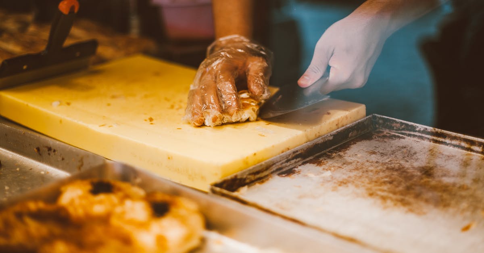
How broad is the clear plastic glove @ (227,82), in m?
0.105 metres.

